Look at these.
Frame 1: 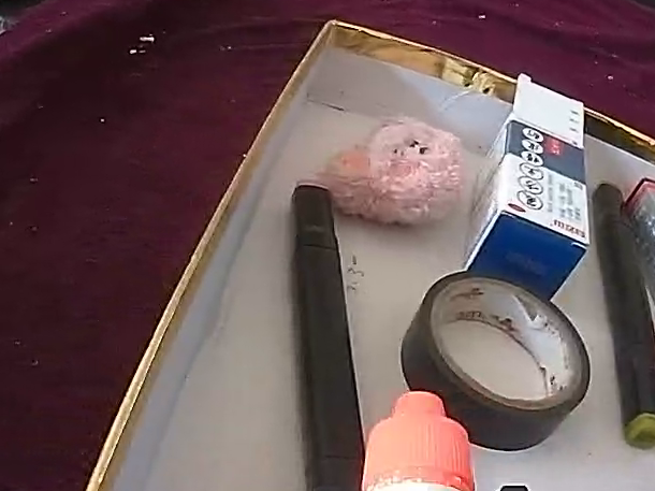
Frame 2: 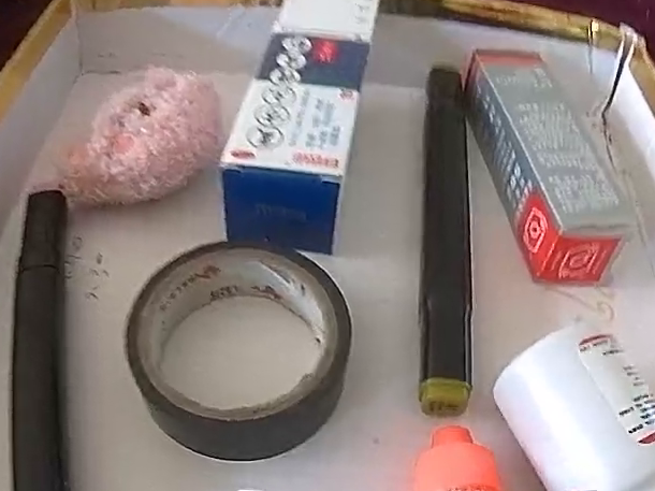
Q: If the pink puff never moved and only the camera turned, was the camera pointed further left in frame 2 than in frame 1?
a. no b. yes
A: a
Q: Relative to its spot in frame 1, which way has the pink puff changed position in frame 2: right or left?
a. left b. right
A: a
